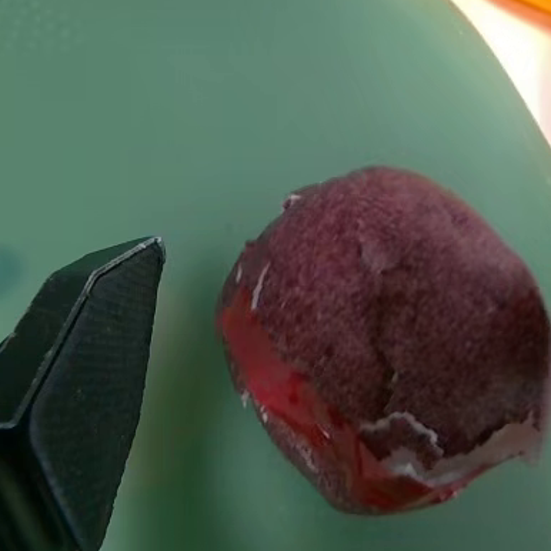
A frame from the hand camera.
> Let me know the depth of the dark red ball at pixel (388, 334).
3.5 in
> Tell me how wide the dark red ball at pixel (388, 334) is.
2.2 in
